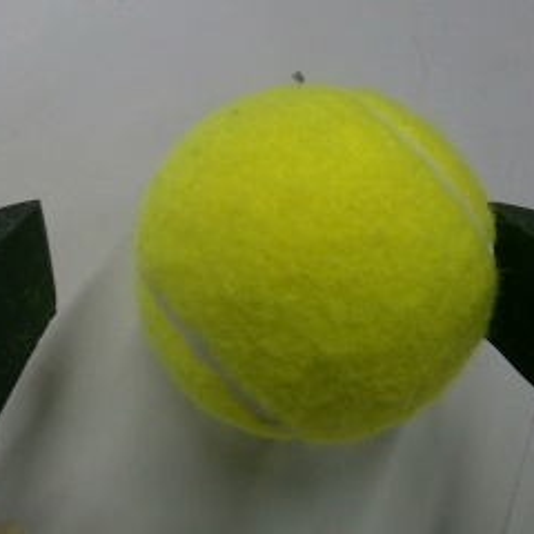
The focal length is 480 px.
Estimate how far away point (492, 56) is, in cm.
19.1
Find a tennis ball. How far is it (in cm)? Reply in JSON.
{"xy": [317, 228], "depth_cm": 6.4}
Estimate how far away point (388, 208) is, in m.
0.065
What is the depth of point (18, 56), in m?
0.150
